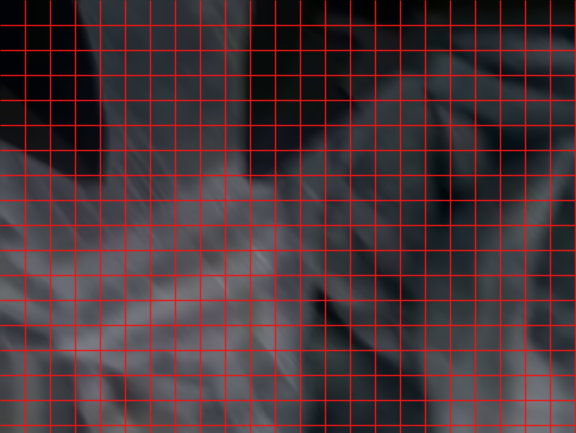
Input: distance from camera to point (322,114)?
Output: 7.9 cm.
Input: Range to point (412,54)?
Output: 6.6 cm.
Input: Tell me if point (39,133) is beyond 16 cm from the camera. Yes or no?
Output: No.
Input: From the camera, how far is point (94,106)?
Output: 9.8 cm.
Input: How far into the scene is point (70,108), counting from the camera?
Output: 8.7 cm.
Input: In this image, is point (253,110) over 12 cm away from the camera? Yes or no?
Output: No.
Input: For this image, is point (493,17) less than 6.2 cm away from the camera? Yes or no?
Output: Yes.
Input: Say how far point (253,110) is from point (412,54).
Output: 2.8 cm.
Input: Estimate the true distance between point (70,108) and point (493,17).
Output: 6.5 cm.
